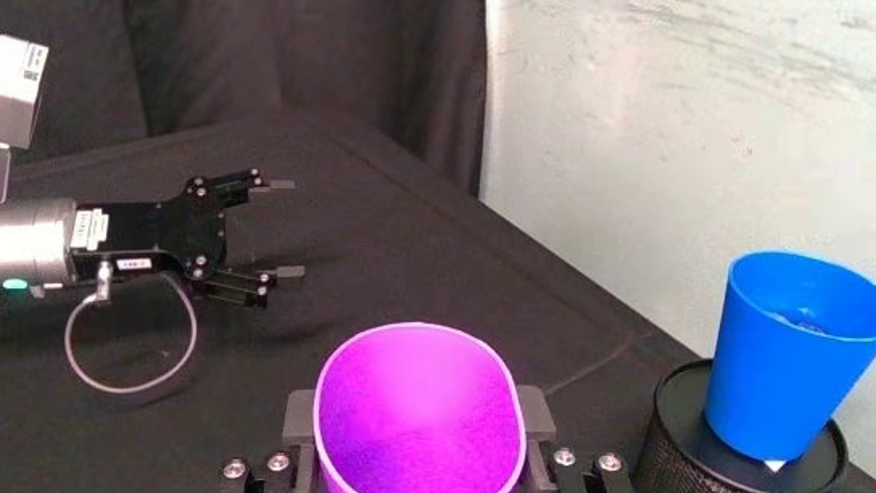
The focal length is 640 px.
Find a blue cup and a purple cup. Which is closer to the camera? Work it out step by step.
Blue cup: pixel (801, 335), depth ≈ 24.6 cm
Purple cup: pixel (419, 424), depth ≈ 17.1 cm
Compare the depths: 17.1 < 24.6
Closer: purple cup
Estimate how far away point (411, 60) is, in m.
0.96
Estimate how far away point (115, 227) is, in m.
0.41
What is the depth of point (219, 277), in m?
0.41
